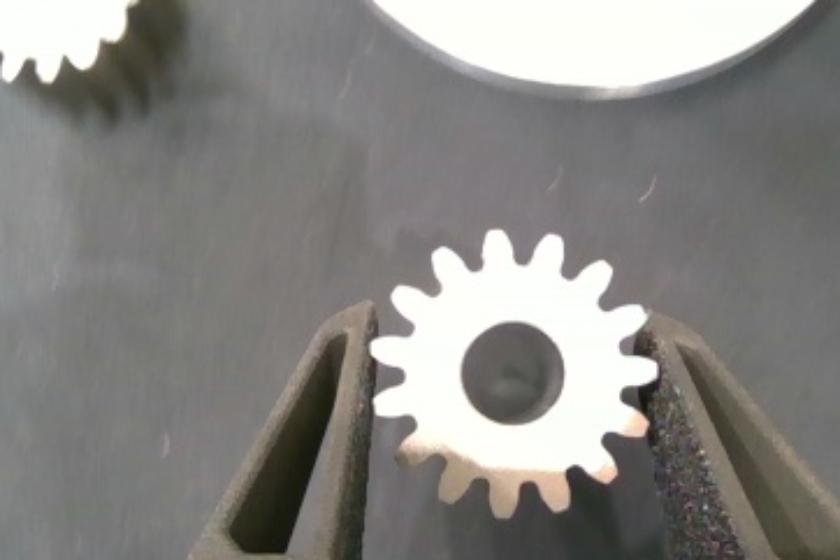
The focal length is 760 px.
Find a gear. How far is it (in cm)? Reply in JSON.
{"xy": [518, 449], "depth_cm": 10.5}
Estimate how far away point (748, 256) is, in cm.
16.9
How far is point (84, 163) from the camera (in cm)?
17.3
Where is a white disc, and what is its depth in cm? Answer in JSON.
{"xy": [590, 17], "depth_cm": 16.9}
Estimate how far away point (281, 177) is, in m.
0.172
